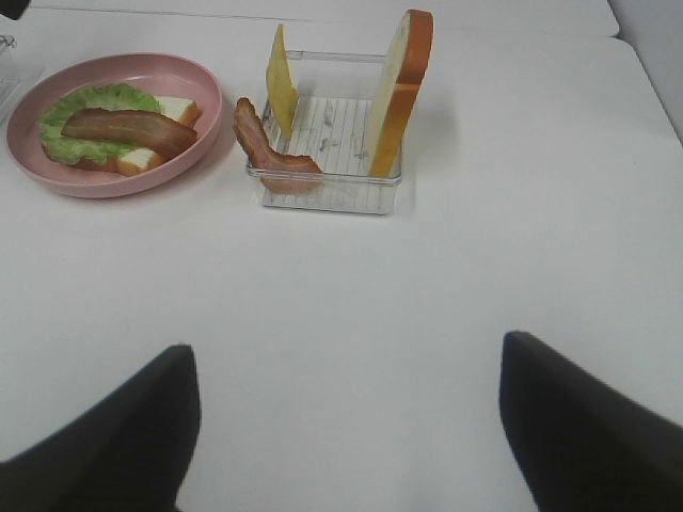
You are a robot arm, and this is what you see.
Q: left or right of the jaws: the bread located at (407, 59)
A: right
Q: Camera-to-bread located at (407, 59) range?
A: 41.3 centimetres
